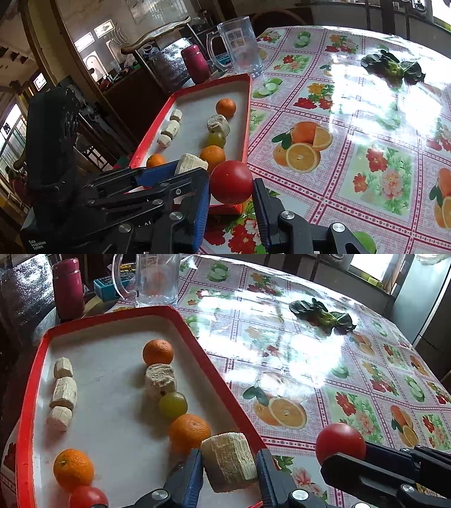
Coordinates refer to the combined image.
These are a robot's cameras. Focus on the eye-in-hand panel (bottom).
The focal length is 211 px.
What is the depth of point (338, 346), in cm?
38.7
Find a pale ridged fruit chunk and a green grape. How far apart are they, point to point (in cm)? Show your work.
Pale ridged fruit chunk: pixel (228, 467), depth ~ 10.6 cm
Green grape: pixel (172, 404), depth ~ 18.6 cm
Difference in the image plane ~ 5.9 cm
Depth difference = 18.6 - 10.6 = 8.0 cm
Straight-line distance = sqrt(difference in the image plane**2 + depth difference**2) = sqrt(5.9**2 + 8.0**2) = 9.9 cm
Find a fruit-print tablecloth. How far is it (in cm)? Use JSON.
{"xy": [359, 388], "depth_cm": 30.7}
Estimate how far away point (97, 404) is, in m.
0.19
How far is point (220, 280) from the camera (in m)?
0.45
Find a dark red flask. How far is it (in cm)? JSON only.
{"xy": [66, 289], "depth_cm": 29.4}
